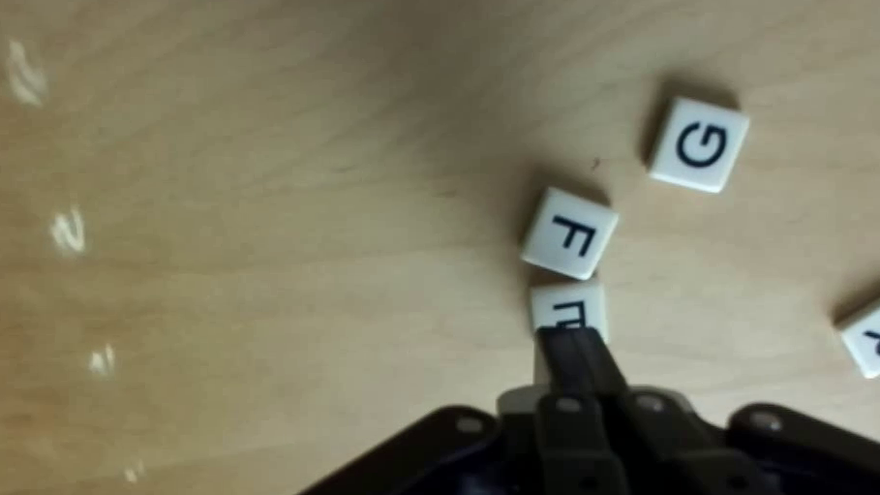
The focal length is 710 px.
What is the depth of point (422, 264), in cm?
17.7
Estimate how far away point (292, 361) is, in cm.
18.7
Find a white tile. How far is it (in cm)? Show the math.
Location: (704, 131)
Endpoints: (687, 186), (712, 104)
Span in the image = √((712 - 687)² + (186 - 104)²) = 86 px
True span ≈ 1.9 cm
Distance = focal length · true span / span in the image = 710 · 1.9 / 86 = 15.7 cm
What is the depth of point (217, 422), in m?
0.19
